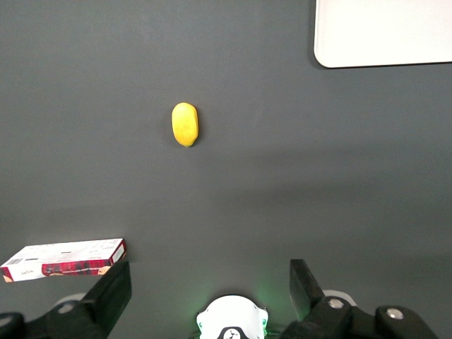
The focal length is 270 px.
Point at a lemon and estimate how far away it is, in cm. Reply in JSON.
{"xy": [185, 125], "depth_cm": 52.5}
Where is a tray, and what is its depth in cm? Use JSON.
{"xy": [381, 36], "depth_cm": 52.0}
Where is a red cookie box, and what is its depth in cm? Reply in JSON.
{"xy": [64, 259], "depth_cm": 60.7}
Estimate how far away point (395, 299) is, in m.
0.70
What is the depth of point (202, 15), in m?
0.51
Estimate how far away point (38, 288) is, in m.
0.71
